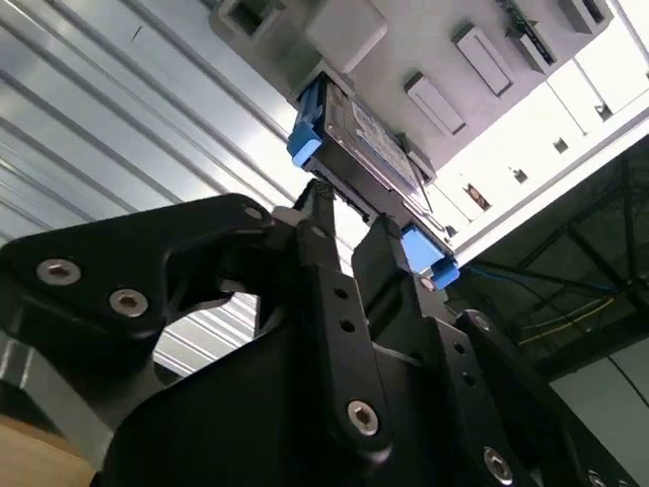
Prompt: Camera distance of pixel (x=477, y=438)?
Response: 7 cm

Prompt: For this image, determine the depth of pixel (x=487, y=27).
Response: 29 cm

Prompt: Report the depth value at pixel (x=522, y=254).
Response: 133 cm

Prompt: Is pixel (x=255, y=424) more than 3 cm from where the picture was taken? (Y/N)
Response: Y

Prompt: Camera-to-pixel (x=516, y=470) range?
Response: 7 cm

